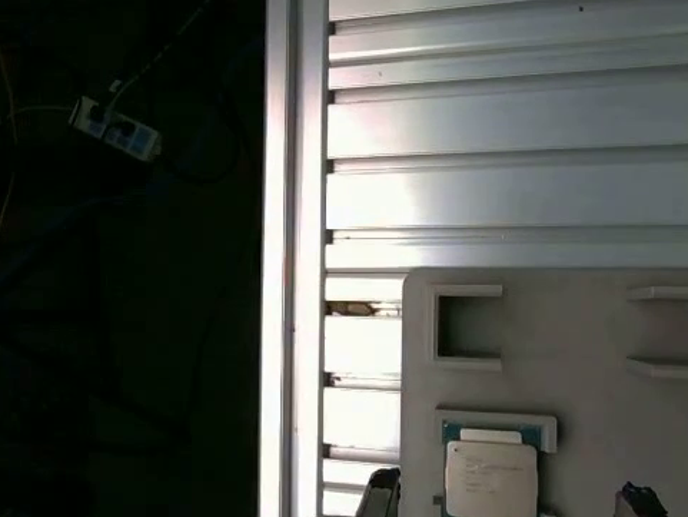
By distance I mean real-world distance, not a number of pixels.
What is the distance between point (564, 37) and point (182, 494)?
44.45 inches

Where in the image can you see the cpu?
(492, 481)

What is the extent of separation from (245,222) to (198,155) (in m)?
0.183

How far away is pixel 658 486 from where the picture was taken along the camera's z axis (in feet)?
0.893

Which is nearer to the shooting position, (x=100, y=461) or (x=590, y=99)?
(x=590, y=99)

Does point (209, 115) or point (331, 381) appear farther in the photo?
point (209, 115)

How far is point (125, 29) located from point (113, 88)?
0.133m

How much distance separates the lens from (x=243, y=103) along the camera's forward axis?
1.184 meters

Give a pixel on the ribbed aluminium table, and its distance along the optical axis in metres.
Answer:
[535,119], 0.302 metres

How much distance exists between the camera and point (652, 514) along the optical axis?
5.14 inches

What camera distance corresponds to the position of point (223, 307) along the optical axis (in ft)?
3.786

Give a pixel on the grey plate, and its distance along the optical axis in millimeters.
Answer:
(592, 363), 282 millimeters

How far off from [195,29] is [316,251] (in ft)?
3.508

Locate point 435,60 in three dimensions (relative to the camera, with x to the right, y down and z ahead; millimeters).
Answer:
(49, -106, 315)

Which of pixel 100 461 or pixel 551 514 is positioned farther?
pixel 100 461

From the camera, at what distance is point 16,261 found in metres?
1.254

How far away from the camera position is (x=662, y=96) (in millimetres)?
292

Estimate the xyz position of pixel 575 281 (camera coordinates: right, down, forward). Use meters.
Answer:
(0.114, 0.012, 0.287)

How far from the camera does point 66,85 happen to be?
1.266 meters

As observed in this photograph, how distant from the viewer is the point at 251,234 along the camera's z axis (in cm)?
115.8
